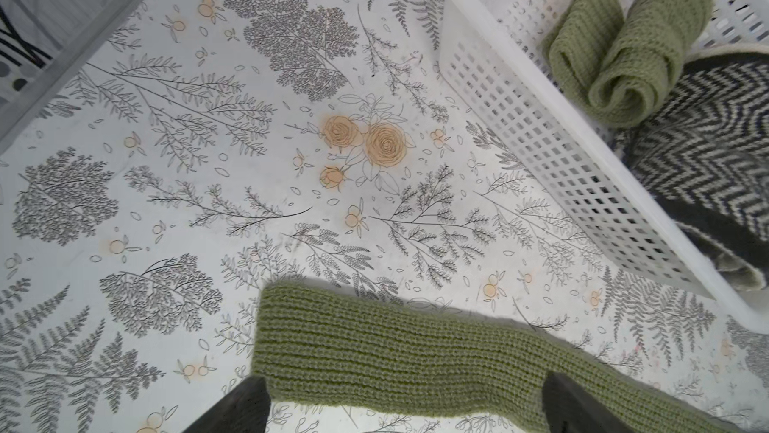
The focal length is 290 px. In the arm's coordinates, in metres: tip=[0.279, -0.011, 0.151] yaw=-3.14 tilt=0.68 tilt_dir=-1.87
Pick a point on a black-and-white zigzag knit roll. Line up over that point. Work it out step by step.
Black-and-white zigzag knit roll: at (711, 154)
Going straight down, the gripper lands at: (359, 323)
Error right in the picture ≈ 0.268 m
Error up in the picture ≈ 0.125 m
Picture right, in the arm's axes = (cos(yaw), sin(yaw)) = (cos(-3.14), sin(-3.14)) = (-1.000, -0.002)
Picture up, in the arm's axes = (-sin(yaw), cos(yaw)) = (0.002, -1.000)
Move = error right · picture right + error up · picture up = 0.268 · (-1.000, -0.002) + 0.125 · (0.002, -1.000) = (-0.268, -0.126) m
Goal = tip + move = (0.279, -0.011) + (-0.268, -0.126) = (0.011, -0.137) m
Length of the move = √((-0.268)² + (-0.126)²) = 0.296 m
Lined up already (within 0.02 m)? 0.296 ≥ 0.02, so no
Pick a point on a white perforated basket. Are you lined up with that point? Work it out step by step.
White perforated basket: at (504, 5)
Going straight down, the gripper lands at: (359, 323)
Error right in the picture ≈ 0.149 m
Error up in the picture ≈ 0.307 m
Picture right, in the arm's axes = (cos(yaw), sin(yaw)) = (cos(-3.14), sin(-3.14)) = (-1.000, -0.002)
Picture up, in the arm's axes = (-sin(yaw), cos(yaw)) = (0.002, -1.000)
Move = error right · picture right + error up · picture up = 0.149 · (-1.000, -0.002) + 0.307 · (0.002, -1.000) = (-0.148, -0.307) m
Goal = tip + move = (0.279, -0.011) + (-0.148, -0.307) = (0.131, -0.318) m
Length of the move = √((-0.148)² + (-0.307)²) = 0.341 m
Lined up (within 0.02 m)? 0.341 ≥ 0.02, so no
